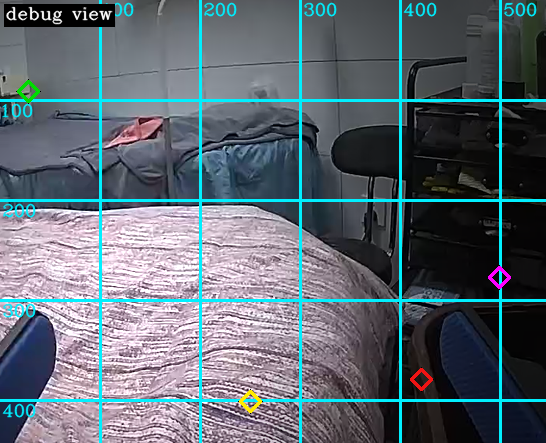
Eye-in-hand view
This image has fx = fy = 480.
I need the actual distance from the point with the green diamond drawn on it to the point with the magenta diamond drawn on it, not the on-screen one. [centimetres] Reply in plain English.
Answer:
The distance from the point with the green diamond drawn on it to the point with the magenta diamond drawn on it is 293.6 centimeters.
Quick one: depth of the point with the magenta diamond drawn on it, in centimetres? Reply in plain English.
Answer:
The z-distance from the camera to the point with the magenta diamond drawn on it is 77.7 centimeters.
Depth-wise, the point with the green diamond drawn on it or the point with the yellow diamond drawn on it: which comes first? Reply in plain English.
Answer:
Between the point with the yellow diamond drawn on it and the point with the green diamond drawn on it, the nearer to the camera turns out to be the point with the yellow diamond drawn on it.
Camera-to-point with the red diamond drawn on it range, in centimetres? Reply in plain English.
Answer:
Measured from the camera, the point with the red diamond drawn on it is 36.9 centimeters away.
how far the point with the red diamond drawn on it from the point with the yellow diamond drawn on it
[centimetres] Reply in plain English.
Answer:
The vector from the point with the red diamond drawn on it to the point with the yellow diamond drawn on it has a length of 16.4 centimeters.
